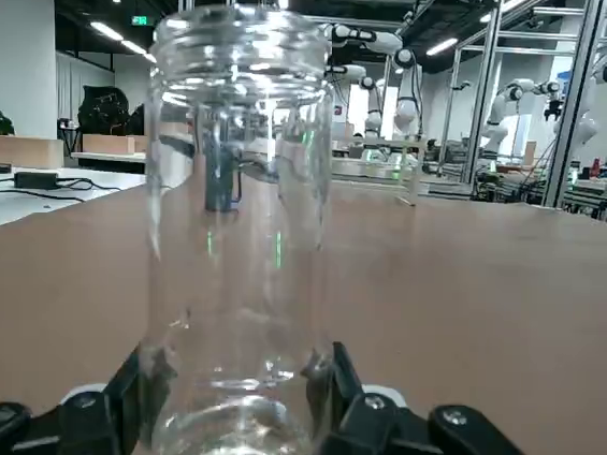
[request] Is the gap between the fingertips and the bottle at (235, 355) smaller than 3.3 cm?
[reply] No.
